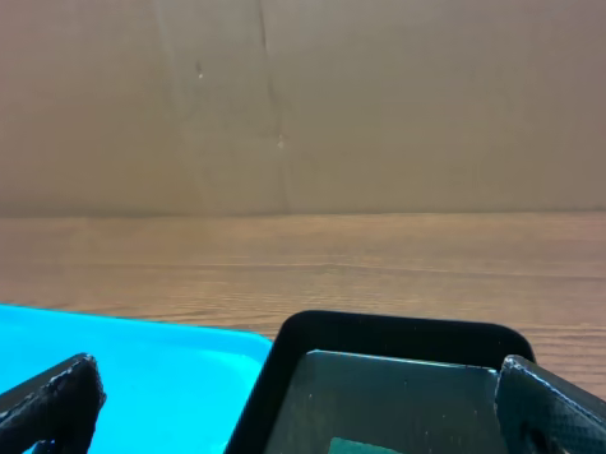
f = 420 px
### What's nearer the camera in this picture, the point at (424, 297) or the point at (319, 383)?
Should be the point at (319, 383).

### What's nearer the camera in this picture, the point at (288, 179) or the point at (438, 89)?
Should be the point at (438, 89).

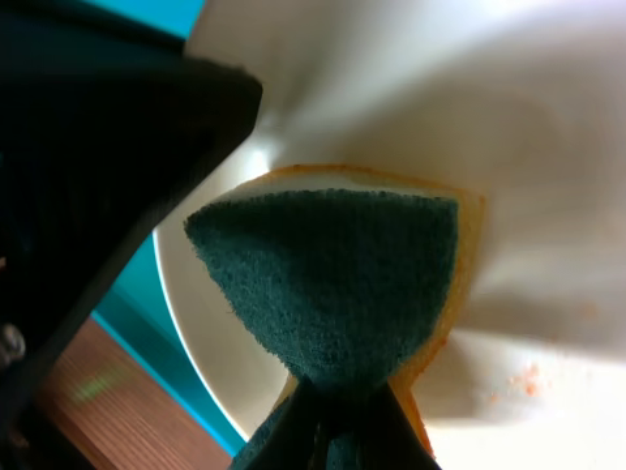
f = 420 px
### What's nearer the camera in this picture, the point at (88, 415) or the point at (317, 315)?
Should be the point at (317, 315).

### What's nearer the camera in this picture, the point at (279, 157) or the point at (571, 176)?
Should be the point at (571, 176).

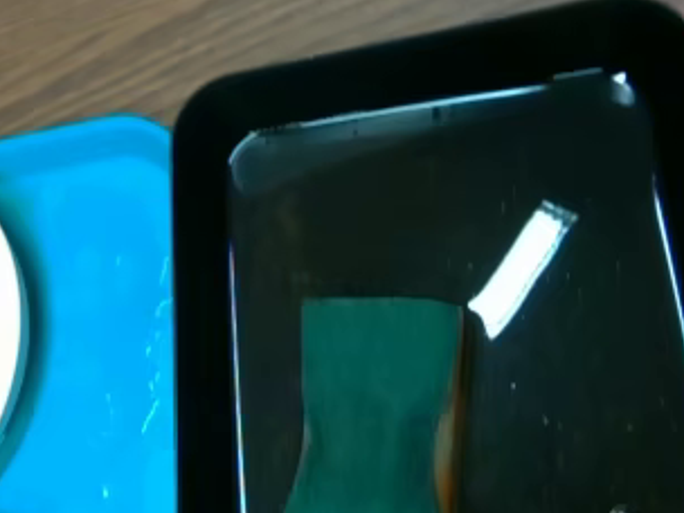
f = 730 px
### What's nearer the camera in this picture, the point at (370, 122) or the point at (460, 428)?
Should be the point at (460, 428).

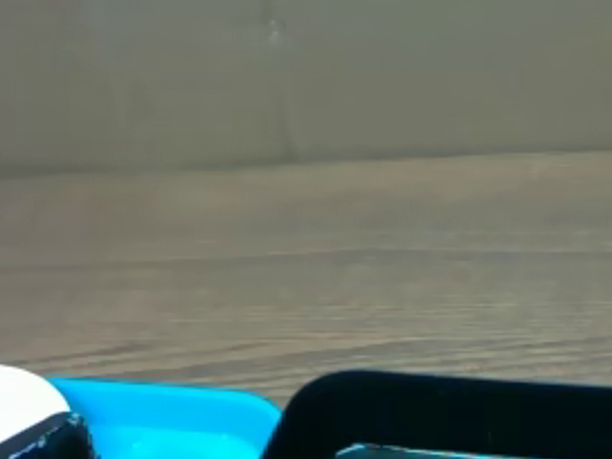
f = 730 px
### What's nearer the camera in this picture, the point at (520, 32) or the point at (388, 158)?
Should be the point at (520, 32).

